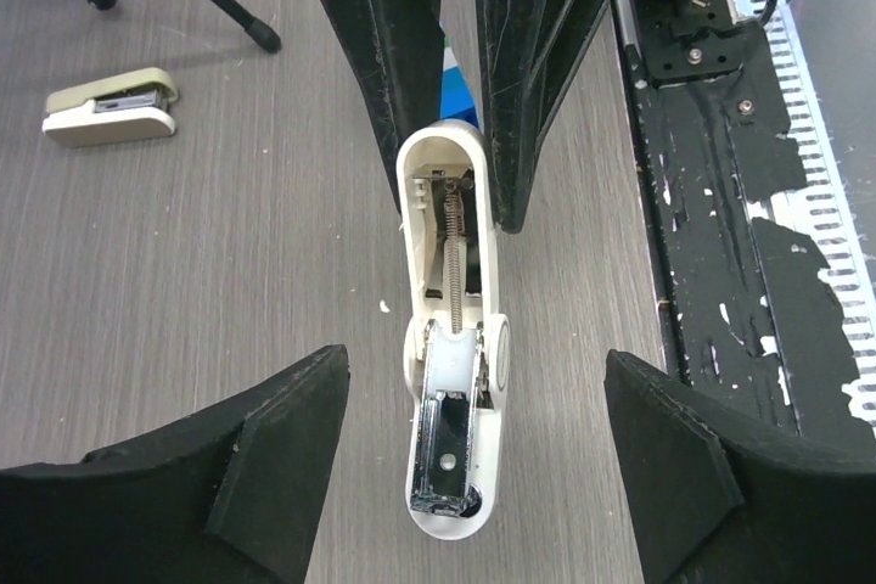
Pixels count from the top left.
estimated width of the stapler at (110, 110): 2.0 inches
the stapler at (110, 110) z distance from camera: 16.8 inches
